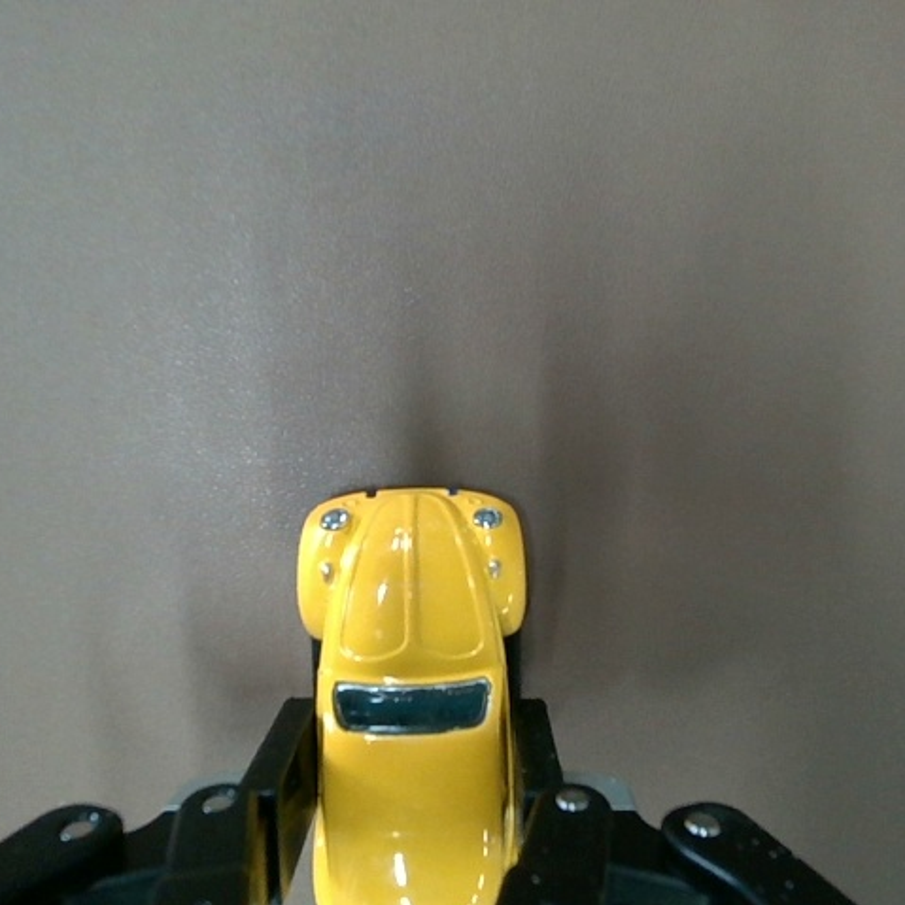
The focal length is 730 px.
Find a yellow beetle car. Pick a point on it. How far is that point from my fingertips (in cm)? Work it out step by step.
Where the fingertips would meet: at (413, 738), depth ≈ 16.4 cm
Yellow beetle car: at (409, 571), depth ≈ 13.7 cm
Ahead = object depth - fingertip depth = 13.7 - 16.4 = -2.7 cm
Right of the fingertips ≈ 0.1 cm
Down from the fingertips ≈ -4.2 cm
Total distance = √(ahead² + right² + down²) = √((-2.7)² + 0.1² + (-4.2)²) = 5.0 cm
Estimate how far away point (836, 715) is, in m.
0.17
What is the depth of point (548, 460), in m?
0.16
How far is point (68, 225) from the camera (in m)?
0.15
